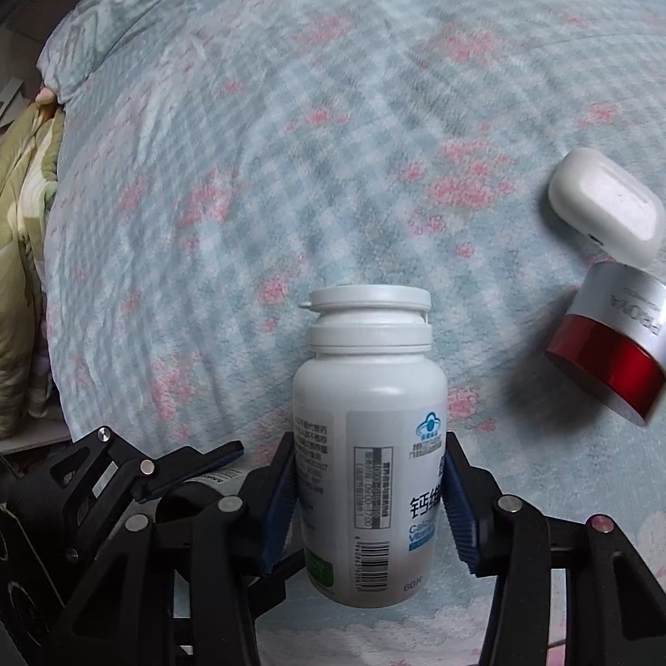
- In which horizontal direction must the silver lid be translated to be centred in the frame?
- left
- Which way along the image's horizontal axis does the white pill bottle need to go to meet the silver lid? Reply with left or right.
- right
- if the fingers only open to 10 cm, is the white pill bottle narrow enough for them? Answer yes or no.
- yes
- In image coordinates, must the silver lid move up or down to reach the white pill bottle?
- down
